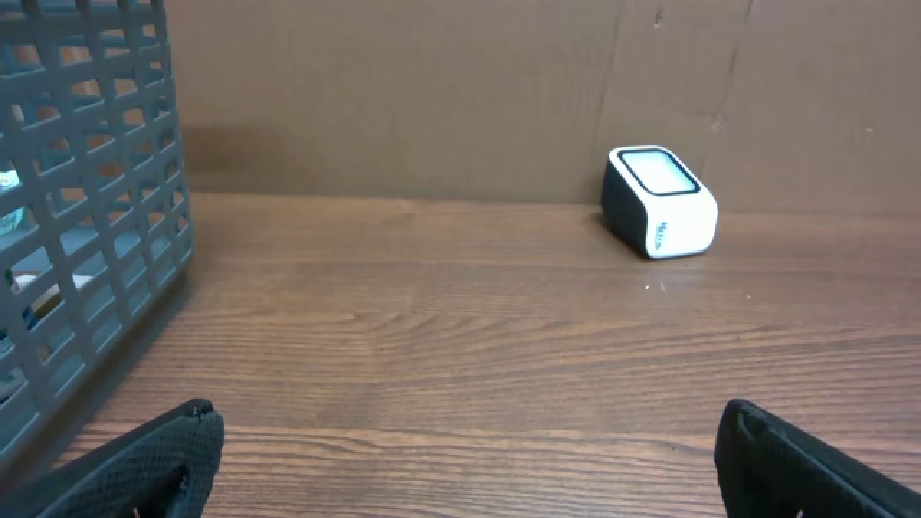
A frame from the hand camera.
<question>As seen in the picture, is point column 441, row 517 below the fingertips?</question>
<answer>yes</answer>
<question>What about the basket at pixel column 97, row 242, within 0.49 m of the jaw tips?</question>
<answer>yes</answer>
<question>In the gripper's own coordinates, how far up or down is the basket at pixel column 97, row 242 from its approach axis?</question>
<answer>0.043 m down</answer>
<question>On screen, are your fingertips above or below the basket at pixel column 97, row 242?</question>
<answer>below</answer>
